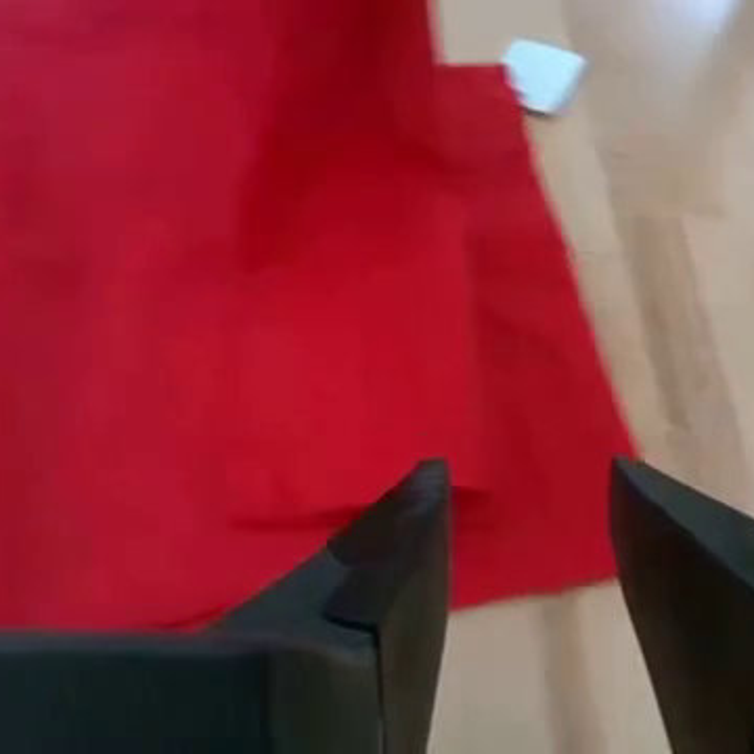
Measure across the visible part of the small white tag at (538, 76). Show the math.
True size ≈ 3.6 cm
Opposite edges: (501, 60), (572, 92)
Apparent size = √((572 − 501)² + (92 − 60)²) = 78 px
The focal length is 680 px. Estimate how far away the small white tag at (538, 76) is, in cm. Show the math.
Depth = focal length × true size ÷ apparent size = 680 × 3.6 ÷ 78 = 31.4 cm
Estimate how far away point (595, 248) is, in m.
0.25
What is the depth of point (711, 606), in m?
0.07
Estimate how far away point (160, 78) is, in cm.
26.1
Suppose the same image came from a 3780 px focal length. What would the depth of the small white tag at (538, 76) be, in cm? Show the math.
Depth = focal length × true size ÷ apparent size = 3780 × 3.6 ÷ 78 = 174.5 cm
